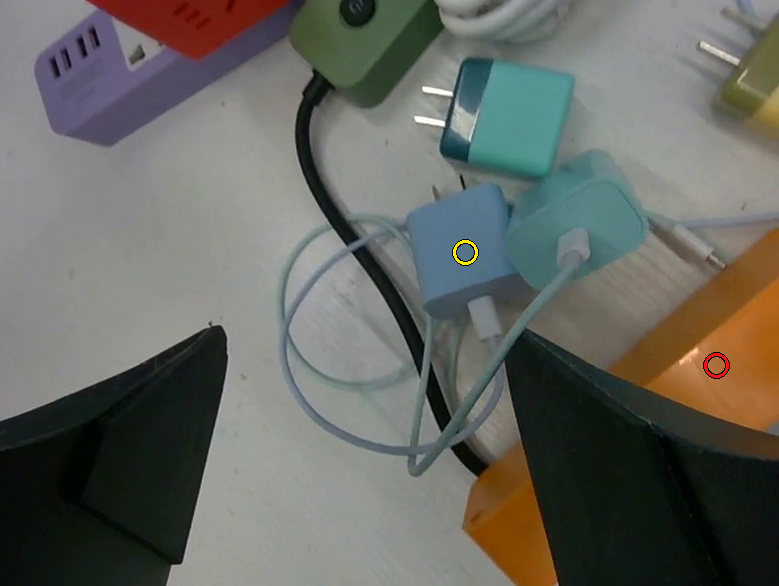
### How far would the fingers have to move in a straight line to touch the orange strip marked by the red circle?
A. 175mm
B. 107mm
B

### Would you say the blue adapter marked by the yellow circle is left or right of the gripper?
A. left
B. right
B

